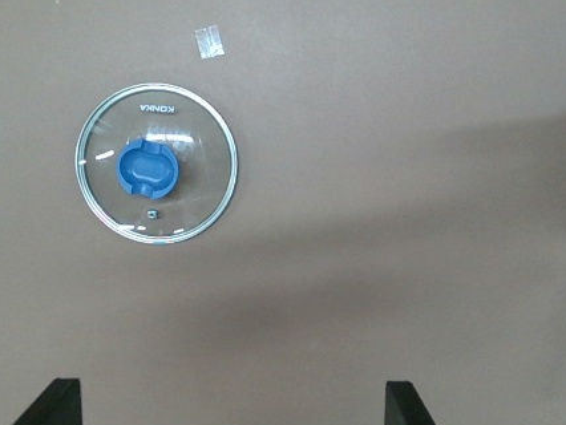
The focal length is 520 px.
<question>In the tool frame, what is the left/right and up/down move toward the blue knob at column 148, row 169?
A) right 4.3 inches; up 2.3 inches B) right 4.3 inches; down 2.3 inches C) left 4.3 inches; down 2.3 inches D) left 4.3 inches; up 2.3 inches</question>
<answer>D</answer>
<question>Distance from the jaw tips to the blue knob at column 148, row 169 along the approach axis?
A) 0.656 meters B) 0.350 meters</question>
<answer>B</answer>
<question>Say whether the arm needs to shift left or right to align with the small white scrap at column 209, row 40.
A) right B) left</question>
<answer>B</answer>
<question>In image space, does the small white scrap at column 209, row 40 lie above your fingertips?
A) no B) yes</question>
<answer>B</answer>
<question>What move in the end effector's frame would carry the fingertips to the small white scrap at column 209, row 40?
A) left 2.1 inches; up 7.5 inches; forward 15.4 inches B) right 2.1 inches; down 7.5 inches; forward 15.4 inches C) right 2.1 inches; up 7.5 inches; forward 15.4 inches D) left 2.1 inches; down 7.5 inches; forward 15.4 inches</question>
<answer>A</answer>
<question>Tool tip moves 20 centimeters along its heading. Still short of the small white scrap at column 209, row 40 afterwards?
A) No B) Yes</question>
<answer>B</answer>
